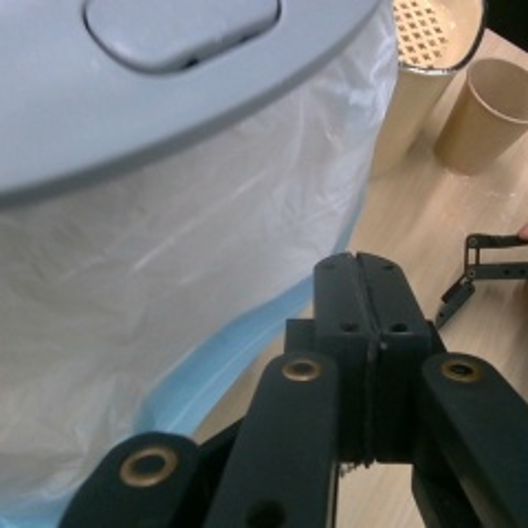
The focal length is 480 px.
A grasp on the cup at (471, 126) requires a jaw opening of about 59 millimetres.
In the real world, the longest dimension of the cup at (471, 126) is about 97 millimetres.
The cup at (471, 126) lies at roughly 391 millimetres from the camera.
